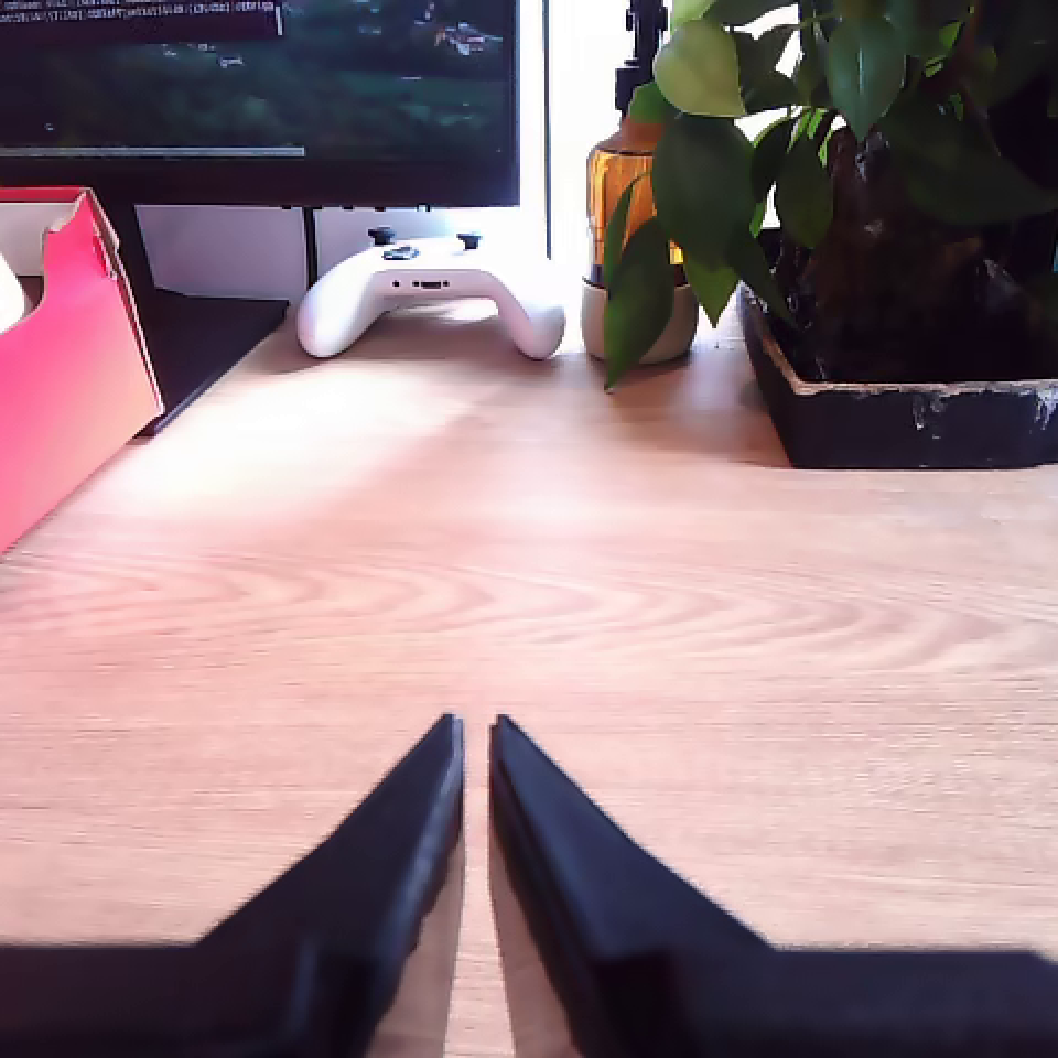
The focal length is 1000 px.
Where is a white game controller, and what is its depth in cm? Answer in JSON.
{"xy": [389, 276], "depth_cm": 58.8}
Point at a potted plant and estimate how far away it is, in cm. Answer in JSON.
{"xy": [898, 347], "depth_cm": 49.7}
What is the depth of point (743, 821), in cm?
28.8
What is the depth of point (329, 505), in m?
0.452
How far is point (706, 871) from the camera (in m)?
0.275
